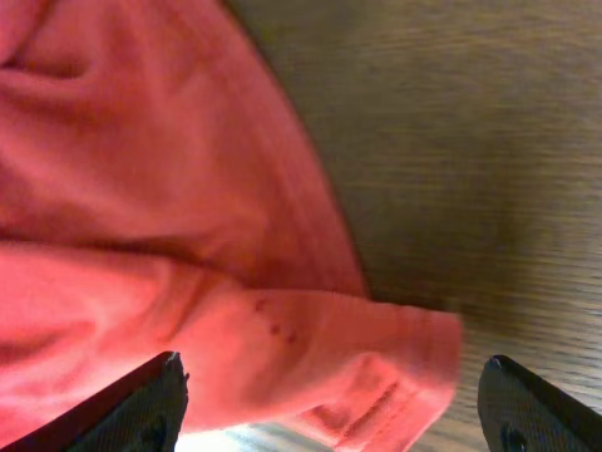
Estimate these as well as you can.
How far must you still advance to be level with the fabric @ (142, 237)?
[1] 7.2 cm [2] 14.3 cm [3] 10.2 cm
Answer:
1
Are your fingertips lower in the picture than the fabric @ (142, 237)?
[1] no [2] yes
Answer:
2
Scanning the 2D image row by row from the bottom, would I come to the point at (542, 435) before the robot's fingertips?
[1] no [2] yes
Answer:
2
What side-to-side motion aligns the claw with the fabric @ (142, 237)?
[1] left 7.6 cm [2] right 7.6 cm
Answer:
1
